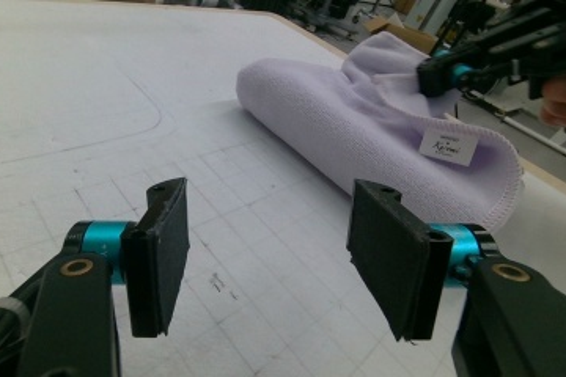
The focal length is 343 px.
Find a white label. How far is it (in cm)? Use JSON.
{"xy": [450, 145], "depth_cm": 20.9}
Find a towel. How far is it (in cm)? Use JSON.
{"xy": [342, 111], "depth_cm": 22.6}
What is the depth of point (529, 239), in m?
0.259
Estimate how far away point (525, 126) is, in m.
2.679
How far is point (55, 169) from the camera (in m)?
0.178
